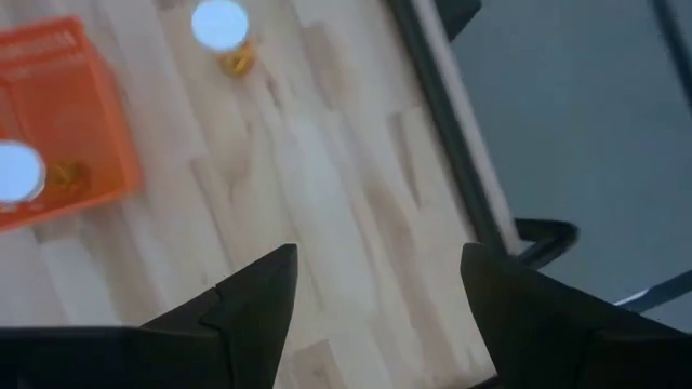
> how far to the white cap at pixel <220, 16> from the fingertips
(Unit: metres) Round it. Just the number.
0.27
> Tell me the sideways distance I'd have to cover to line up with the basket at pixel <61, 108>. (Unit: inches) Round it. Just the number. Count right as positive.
-11
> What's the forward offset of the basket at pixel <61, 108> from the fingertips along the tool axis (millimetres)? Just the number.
242
